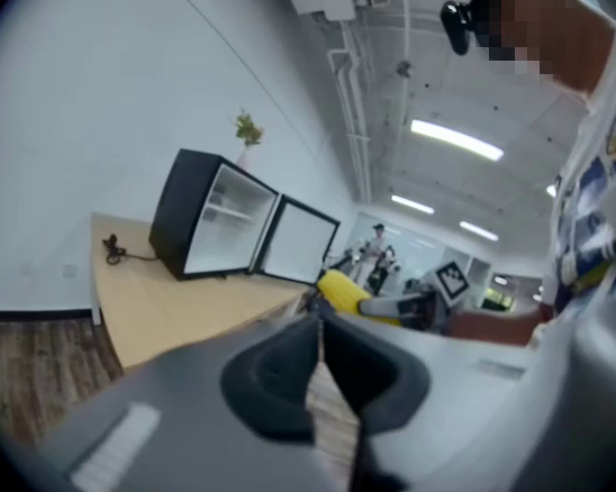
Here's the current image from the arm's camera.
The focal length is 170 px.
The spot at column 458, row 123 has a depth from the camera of 5.7 ft.
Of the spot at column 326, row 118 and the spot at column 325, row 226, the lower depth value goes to the spot at column 325, row 226.
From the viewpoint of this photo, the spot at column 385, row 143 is 11.4 ft away.
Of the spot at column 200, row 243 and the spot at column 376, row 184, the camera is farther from the spot at column 376, row 184.
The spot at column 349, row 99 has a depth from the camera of 5.7 ft.
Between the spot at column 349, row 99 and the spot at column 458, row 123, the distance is 6.3 ft.
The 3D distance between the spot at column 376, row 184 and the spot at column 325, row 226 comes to 16.0 ft.
